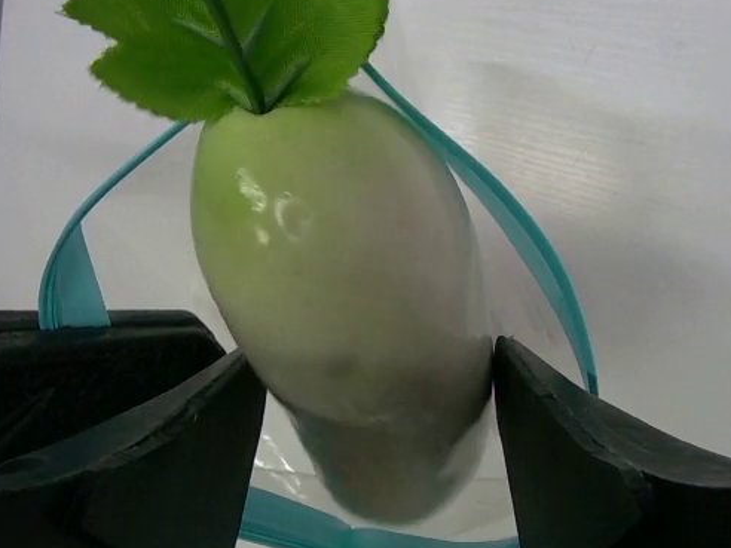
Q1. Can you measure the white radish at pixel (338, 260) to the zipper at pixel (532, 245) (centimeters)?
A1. The straight-line distance between the white radish at pixel (338, 260) and the zipper at pixel (532, 245) is 20.7 centimeters.

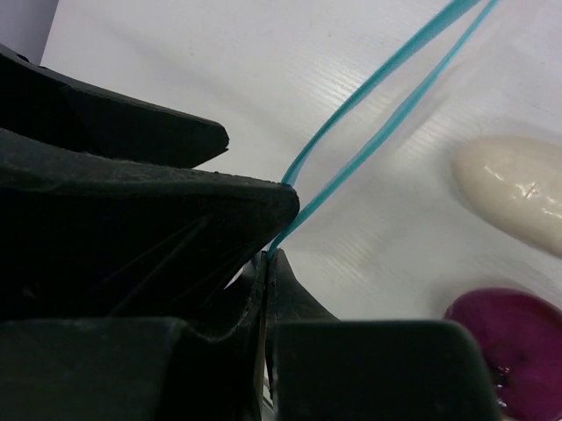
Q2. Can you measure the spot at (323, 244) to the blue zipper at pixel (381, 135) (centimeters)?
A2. The straight-line distance between the spot at (323, 244) and the blue zipper at pixel (381, 135) is 10.1 centimeters.

